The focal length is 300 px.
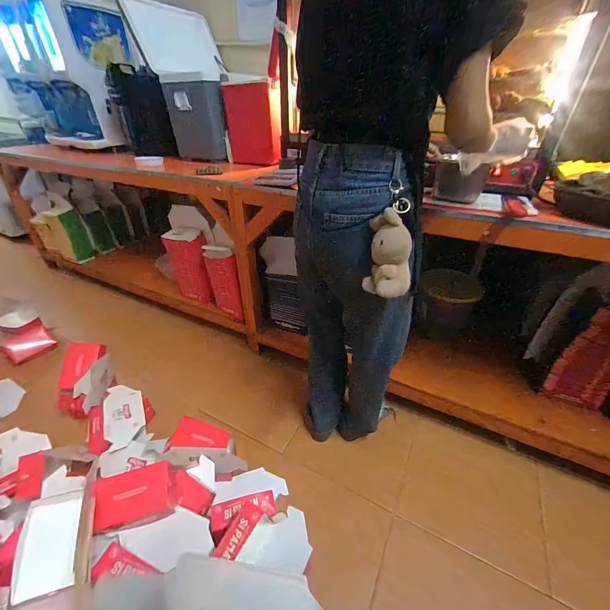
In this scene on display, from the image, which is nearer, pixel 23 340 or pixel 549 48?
pixel 549 48

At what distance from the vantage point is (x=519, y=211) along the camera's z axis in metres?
0.670

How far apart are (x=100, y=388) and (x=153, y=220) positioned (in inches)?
61.31

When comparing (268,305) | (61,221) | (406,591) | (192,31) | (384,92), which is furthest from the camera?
(61,221)

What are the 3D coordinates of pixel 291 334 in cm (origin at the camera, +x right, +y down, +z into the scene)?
(-6.4, 13.4, 136.5)

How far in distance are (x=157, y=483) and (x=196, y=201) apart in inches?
79.74

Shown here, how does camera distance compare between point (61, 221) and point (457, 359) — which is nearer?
point (457, 359)

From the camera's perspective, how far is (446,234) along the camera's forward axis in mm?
888

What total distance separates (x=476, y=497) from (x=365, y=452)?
361 mm

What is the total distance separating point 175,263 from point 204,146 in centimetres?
58.2

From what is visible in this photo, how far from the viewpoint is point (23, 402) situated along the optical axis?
1.267m

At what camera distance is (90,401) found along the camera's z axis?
1.120 meters

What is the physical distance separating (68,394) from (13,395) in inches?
16.43

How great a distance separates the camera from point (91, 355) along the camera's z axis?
115.5cm

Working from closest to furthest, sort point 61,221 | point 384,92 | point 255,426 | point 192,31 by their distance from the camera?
point 384,92
point 255,426
point 192,31
point 61,221

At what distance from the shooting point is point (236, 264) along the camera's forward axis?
4.232 ft

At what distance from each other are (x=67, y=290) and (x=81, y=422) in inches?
55.96

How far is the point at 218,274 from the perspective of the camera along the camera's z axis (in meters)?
1.394

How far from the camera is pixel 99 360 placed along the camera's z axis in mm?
1168

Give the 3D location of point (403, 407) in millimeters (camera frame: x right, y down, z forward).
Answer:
(381, 394, 1150)

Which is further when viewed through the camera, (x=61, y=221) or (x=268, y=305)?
(x=61, y=221)

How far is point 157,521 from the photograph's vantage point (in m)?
0.731

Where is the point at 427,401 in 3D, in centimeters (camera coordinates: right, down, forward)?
(45.9, 36.3, 112.2)
